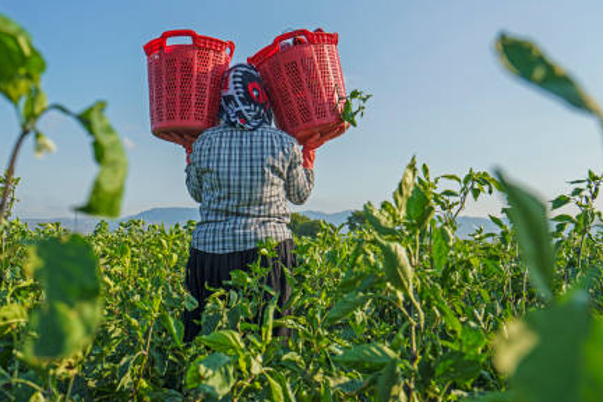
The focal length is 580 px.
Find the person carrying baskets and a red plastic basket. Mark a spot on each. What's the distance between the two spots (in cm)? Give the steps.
Person carrying baskets: at (244, 193), depth: about 203.0 cm
Red plastic basket: at (184, 84), depth: about 222.7 cm
Offset across the image: about 46.1 cm
Depth offset = 222.7 - 203.0 = 19.7 cm
Straight-line distance = sqrt(offset across the image^2 + depth offset^2) = sqrt(46.1^2 + 19.7^2) = 50.1 cm
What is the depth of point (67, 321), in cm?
54.3
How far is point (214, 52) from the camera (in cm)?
228.9
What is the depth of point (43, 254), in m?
0.555
